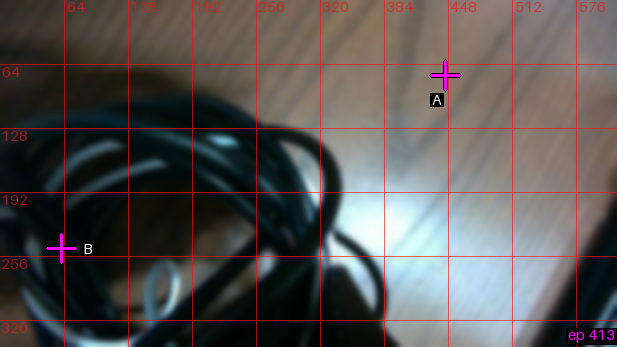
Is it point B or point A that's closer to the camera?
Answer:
point B
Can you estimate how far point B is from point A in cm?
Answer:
17.8
